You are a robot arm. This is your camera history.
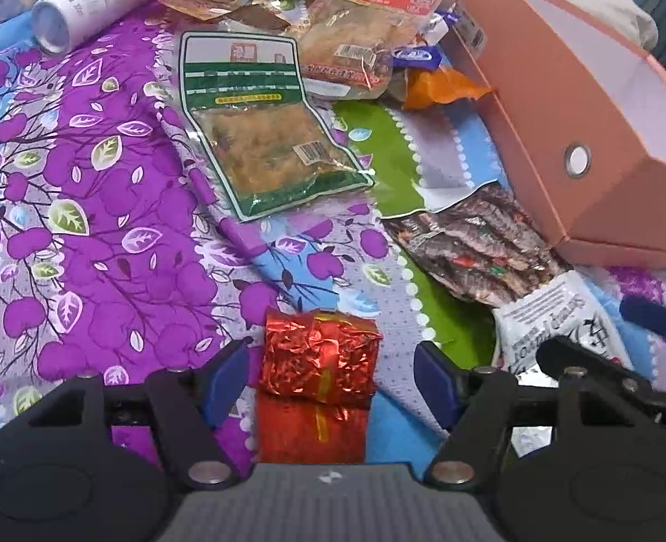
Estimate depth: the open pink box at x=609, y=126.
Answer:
211 millimetres
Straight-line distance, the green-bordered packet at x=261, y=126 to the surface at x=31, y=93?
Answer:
179 millimetres
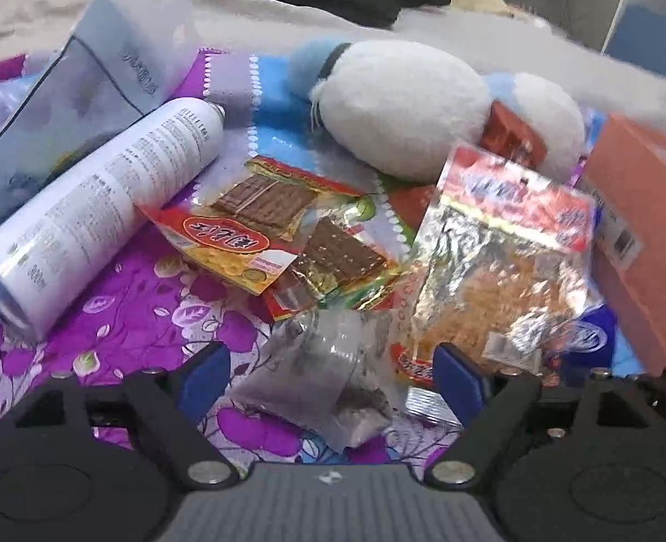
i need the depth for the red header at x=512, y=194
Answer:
248 millimetres
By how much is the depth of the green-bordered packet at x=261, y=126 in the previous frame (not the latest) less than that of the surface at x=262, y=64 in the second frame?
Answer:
97 millimetres
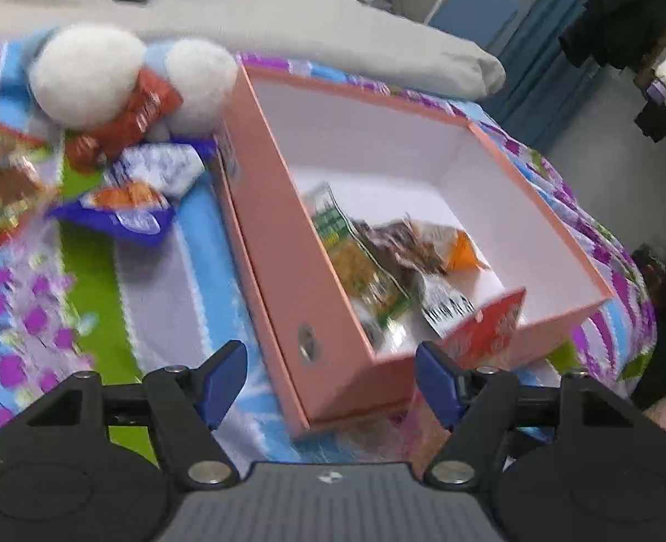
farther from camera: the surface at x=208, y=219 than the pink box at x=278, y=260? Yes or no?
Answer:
Yes
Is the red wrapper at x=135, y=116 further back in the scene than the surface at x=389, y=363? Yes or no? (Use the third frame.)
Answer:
Yes
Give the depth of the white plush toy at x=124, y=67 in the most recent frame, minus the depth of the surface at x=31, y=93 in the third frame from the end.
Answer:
107 millimetres
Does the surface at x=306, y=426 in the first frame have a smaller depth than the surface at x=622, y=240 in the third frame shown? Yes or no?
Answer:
Yes
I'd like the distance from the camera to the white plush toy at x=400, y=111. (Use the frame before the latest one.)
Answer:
269 millimetres
